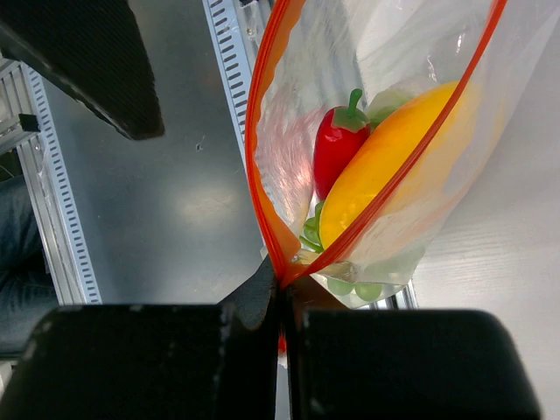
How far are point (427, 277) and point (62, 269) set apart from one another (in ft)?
2.010

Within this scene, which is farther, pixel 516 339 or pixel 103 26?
pixel 516 339

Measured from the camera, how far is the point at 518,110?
29.6cm

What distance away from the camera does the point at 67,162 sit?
0.562 m

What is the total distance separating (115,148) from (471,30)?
473 mm

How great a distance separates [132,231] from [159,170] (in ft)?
0.373

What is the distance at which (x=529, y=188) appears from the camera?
0.988 feet

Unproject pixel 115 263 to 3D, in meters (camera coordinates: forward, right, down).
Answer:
(0.552, -0.274, 0.084)

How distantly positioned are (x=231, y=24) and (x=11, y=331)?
2.637 ft

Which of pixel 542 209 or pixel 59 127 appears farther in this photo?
pixel 59 127

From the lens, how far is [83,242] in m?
0.578

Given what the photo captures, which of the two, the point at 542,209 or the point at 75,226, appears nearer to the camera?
the point at 542,209

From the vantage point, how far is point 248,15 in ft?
1.267

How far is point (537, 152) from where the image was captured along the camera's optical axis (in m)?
0.295

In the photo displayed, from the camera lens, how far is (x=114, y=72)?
0.100 metres

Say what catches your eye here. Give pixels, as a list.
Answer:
- zipper (250,151)

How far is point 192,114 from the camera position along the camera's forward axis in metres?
0.443

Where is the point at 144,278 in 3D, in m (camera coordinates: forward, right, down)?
(0.528, -0.216, 0.103)
